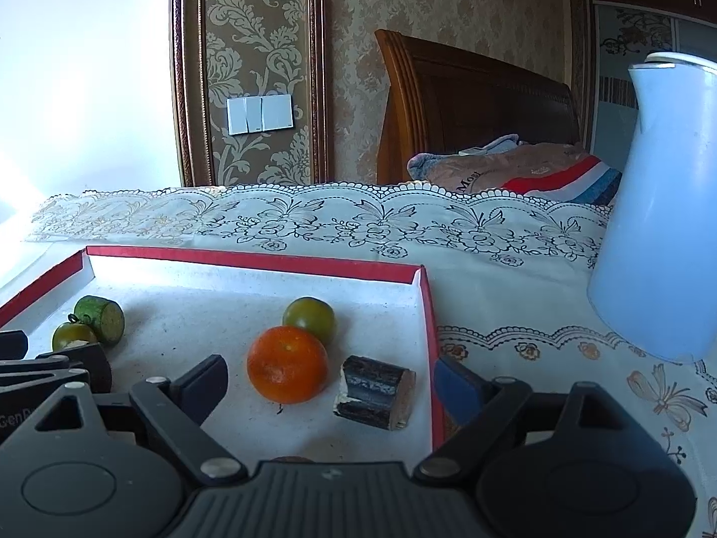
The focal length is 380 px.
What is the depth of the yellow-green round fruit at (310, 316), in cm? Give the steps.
Actual size ≈ 3.2 cm
Edges: (288, 305), (335, 329)
Apparent size = √((335 − 288)² + (329 − 305)²) = 53 px
Depth = focal length × actual size / apparent size = 380 × 3.2 / 53 = 22.9 cm
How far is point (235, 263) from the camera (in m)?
0.289
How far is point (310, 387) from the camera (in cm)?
18.3
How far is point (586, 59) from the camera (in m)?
2.010
